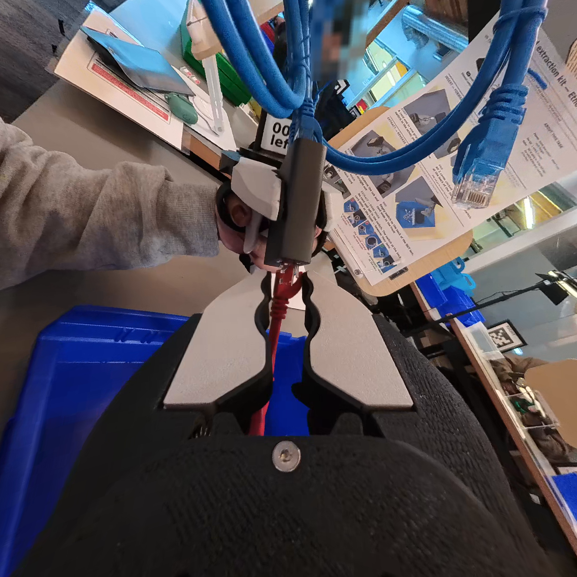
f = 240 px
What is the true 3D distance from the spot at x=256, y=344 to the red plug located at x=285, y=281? ~50mm
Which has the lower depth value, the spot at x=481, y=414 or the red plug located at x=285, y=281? the red plug located at x=285, y=281
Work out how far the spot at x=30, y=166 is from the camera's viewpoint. ~204mm
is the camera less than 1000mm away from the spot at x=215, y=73 yes
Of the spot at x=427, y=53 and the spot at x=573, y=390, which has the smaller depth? the spot at x=573, y=390
